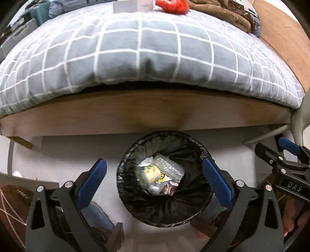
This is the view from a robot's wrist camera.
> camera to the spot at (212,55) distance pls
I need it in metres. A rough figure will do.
0.13m.
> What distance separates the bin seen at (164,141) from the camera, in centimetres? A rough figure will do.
38cm.
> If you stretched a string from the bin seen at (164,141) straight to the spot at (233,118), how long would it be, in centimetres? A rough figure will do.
23cm.
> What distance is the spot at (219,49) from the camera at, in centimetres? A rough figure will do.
13cm.
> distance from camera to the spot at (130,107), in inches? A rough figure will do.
9in.
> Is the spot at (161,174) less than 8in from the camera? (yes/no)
No.
